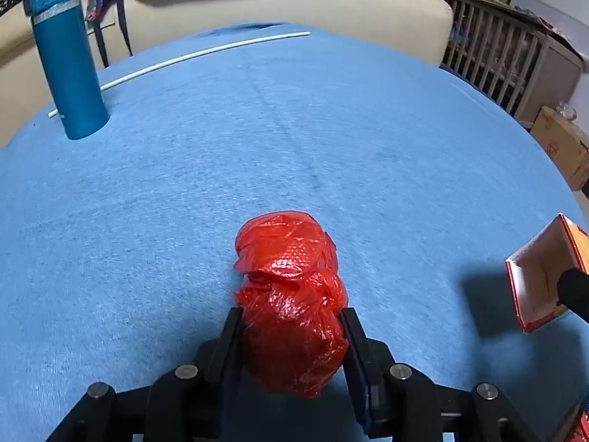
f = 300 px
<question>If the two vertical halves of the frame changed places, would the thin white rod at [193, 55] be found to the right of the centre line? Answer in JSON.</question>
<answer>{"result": "yes"}</answer>
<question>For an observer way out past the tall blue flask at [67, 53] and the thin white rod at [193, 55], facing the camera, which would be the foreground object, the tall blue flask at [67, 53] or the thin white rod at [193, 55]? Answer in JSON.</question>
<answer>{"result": "the thin white rod"}</answer>
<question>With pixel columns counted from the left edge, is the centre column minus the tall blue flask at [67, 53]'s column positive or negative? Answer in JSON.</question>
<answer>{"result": "positive"}</answer>
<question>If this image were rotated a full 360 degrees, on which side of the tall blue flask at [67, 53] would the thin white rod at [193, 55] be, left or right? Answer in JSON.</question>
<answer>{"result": "right"}</answer>
